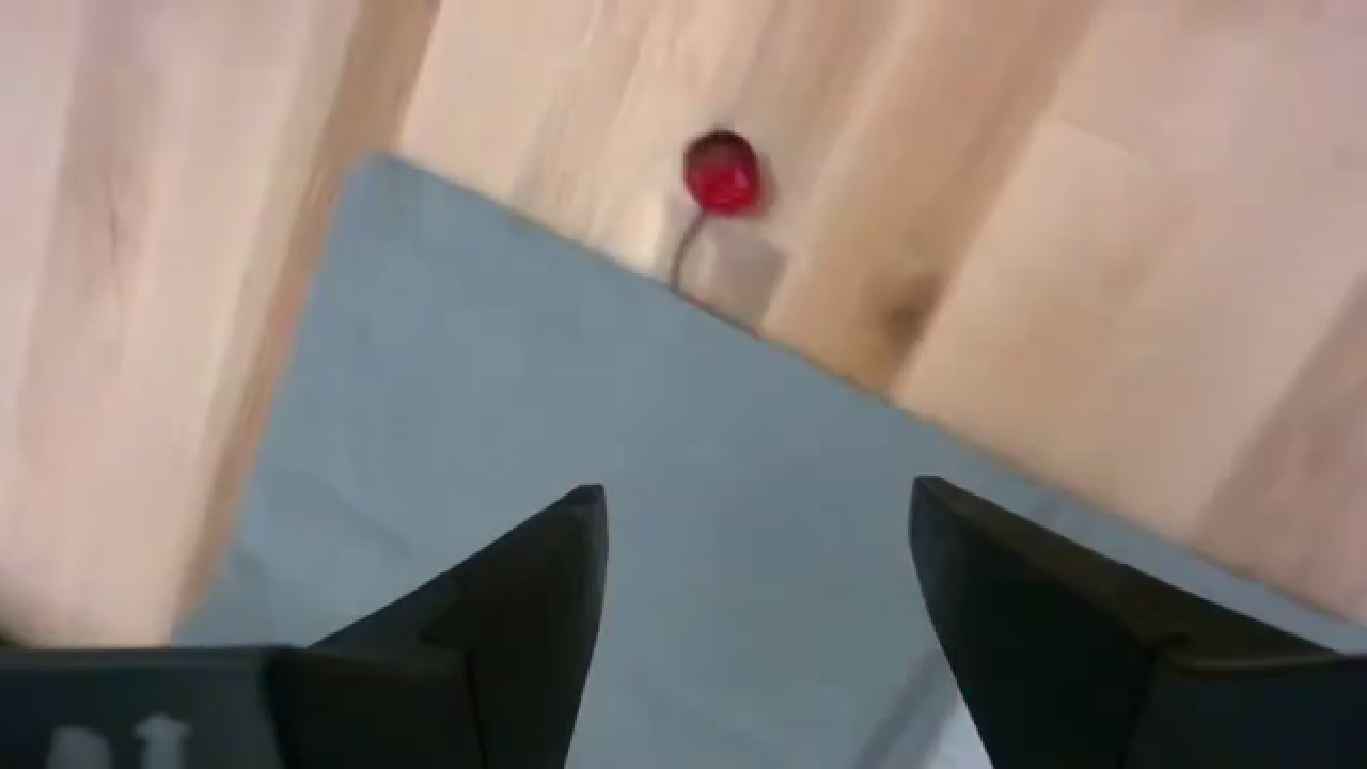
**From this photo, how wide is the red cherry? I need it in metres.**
0.020 m.

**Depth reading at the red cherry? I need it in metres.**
0.186 m.

